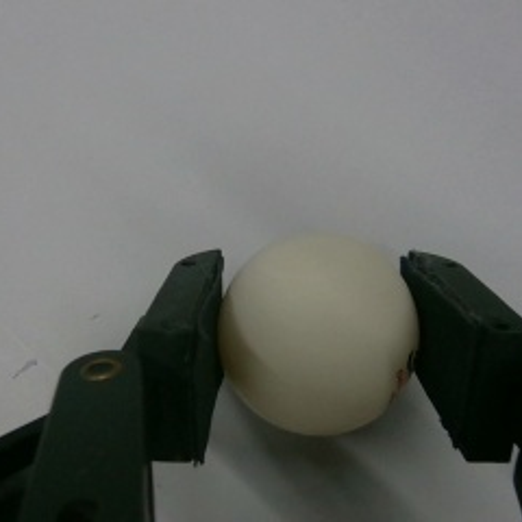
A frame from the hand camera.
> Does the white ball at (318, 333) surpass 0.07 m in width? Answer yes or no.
No.
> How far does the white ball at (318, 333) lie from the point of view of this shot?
It's roughly 0.077 m from the lens.
